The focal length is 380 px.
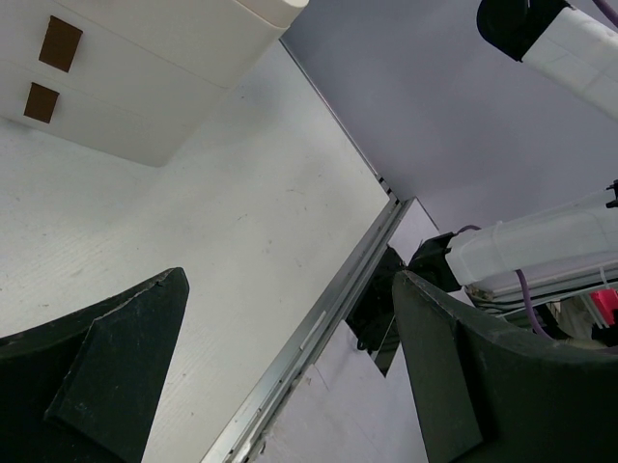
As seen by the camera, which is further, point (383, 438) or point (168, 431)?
point (383, 438)

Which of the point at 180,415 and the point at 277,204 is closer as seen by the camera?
the point at 180,415

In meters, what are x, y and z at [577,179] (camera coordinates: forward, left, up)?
(0.664, -0.489, 0.098)

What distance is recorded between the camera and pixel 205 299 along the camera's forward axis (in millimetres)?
420

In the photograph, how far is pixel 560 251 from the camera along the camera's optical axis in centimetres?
43.2

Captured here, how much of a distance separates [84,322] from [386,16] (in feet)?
2.415

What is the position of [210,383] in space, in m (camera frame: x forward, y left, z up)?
(0.390, 0.095, -0.153)

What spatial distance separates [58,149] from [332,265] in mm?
381

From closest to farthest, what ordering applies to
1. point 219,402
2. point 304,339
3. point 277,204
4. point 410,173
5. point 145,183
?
point 219,402 < point 145,183 < point 304,339 < point 277,204 < point 410,173

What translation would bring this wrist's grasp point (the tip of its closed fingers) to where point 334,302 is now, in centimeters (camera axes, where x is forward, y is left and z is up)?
(40.9, -5.4, -8.2)

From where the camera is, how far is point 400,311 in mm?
140

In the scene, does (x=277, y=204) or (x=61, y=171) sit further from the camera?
(x=277, y=204)

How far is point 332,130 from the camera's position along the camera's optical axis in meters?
0.721

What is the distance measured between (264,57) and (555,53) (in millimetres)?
449

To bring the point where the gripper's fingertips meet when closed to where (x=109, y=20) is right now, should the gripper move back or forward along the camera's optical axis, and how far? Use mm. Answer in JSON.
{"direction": "forward", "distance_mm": 118}

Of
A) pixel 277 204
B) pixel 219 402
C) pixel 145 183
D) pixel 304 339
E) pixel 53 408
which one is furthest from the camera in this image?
pixel 277 204

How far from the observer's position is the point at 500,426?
0.069m

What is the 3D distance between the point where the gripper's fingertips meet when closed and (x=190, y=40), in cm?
22.9

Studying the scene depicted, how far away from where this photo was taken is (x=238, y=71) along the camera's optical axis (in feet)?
1.043

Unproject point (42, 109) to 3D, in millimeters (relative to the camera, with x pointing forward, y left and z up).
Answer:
(334, 231, 112)

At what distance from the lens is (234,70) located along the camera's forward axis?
316 mm

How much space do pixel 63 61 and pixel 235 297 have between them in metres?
0.281

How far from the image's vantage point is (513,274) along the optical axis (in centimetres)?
80.4

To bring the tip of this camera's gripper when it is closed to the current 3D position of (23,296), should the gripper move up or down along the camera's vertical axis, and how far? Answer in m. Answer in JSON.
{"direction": "down", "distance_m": 0.034}

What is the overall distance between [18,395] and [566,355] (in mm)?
93

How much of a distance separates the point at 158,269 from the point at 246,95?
32.4 centimetres

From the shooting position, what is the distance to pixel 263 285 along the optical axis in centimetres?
48.0
